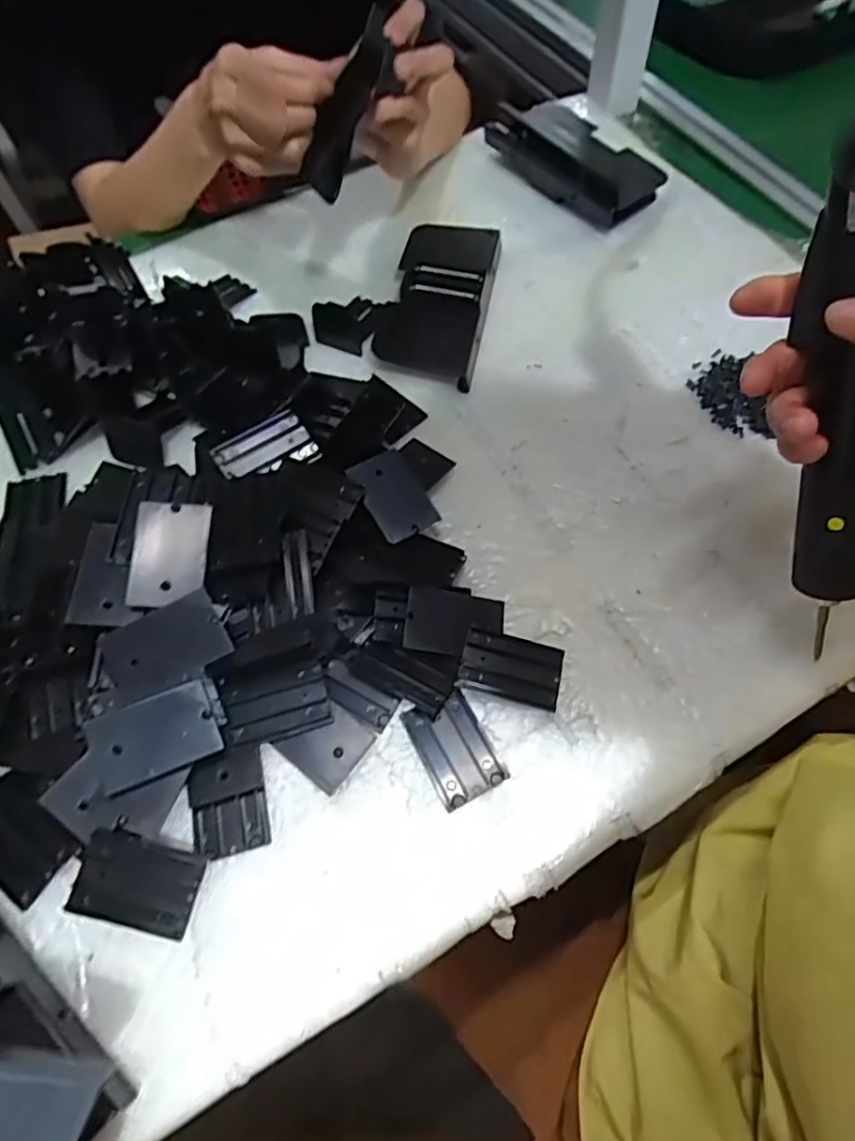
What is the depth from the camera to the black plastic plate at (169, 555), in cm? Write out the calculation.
Edge pixels: (156, 502), (156, 609)
Actual span across the line of sight ≈ 5.5 cm
Apparent span = 609 − 502 = 107 px
Focal length ≈ 620 px
Depth = focal length × actual span ÷ apparent span = 620 × 5.5 ÷ 107 = 31.9 cm
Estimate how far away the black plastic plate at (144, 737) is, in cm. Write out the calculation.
Edge pixels: (84, 758), (218, 702)
Actual span across the line of sight ≈ 7.0 cm
Apparent span = √((218 − 84)² + (758 − 702)²) = 145 px
Depth = focal length × actual span ÷ apparent span = 620 × 7.0 ÷ 145 = 29.9 cm
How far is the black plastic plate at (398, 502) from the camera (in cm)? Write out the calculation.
Edge pixels: (371, 457), (416, 534)
Actual span across the line of sight ≈ 5.4 cm
Apparent span = √((416 − 371)² + (534 − 457)²) = 89 px
Depth = focal length × actual span ÷ apparent span = 620 × 5.4 ÷ 89 = 37.6 cm
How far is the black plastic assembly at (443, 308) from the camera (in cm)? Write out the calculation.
Edge pixels: (451, 226), (418, 374)
Actual span across the line of sight ≈ 11.6 cm
Apparent span = √((451 − 418)² + (374 − 226)²) = 152 px
Depth = focal length × actual span ÷ apparent span = 620 × 11.6 ÷ 152 = 47.3 cm
